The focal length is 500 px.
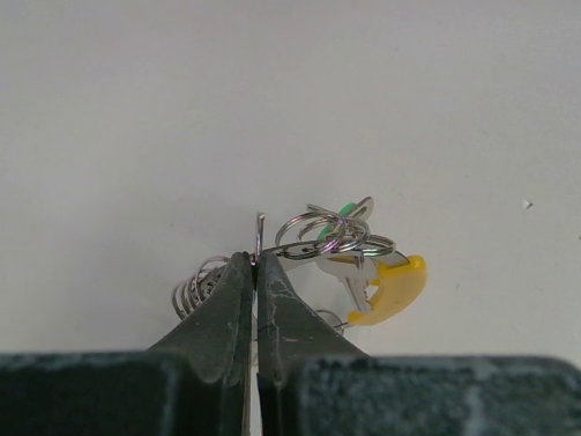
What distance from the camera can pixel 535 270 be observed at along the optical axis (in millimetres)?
251

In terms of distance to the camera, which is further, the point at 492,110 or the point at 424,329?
the point at 492,110

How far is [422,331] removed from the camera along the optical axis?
254mm

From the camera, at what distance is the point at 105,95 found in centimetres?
35.4

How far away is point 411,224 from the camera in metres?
0.272

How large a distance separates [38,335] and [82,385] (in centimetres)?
31.3

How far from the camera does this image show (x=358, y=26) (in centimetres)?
32.2

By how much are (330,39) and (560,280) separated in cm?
19.5

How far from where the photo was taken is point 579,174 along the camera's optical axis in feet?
0.857

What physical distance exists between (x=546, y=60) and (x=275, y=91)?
15.8 cm

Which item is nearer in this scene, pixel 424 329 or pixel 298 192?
pixel 424 329

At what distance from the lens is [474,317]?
0.250m

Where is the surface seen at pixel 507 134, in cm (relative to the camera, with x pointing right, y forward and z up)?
(11.8, 27.6, 4.5)

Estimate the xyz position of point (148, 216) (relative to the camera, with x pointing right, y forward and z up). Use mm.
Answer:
(-91, 312, 1)

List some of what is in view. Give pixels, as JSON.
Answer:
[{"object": "yellow strip", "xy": [393, 287]}, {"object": "green tag", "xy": [341, 209]}]

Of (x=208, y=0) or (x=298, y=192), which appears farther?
(x=208, y=0)

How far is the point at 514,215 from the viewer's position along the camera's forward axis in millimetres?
262

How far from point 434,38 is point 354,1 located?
0.062m
